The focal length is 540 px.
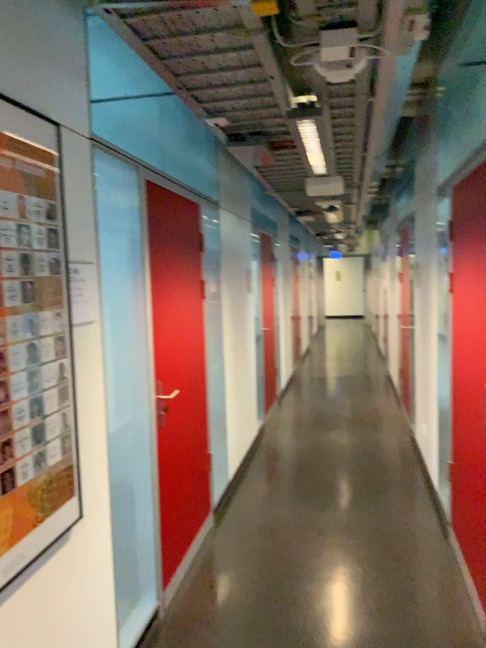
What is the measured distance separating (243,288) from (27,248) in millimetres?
3251

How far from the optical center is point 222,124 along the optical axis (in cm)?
242

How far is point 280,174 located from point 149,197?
1.42m

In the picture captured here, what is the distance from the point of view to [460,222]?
2.67 metres

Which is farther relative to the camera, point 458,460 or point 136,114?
point 136,114

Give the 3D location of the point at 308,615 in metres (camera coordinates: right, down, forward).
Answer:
(0.32, 1.44, 2.61)

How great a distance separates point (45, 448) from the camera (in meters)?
1.61

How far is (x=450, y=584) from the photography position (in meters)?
2.81

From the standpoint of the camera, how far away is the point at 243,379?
4730 mm

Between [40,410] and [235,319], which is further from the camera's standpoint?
[235,319]

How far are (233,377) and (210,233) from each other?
4.12ft

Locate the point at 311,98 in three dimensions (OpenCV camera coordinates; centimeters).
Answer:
(27, -85, 212)

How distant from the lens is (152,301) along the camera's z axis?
258cm

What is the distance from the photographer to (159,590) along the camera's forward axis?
8.81 ft

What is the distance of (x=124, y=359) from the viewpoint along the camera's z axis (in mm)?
2381

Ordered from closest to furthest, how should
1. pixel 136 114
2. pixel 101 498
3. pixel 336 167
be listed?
pixel 101 498, pixel 336 167, pixel 136 114

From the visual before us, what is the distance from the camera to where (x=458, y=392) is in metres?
2.83

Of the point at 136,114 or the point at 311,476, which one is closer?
the point at 136,114

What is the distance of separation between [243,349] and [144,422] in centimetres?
225

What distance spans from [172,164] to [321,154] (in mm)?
1430

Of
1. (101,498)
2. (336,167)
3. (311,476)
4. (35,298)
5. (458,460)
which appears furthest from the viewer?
(311,476)

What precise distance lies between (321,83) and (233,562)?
2558 millimetres

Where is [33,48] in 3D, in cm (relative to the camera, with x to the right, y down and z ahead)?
(-62, -80, 162)
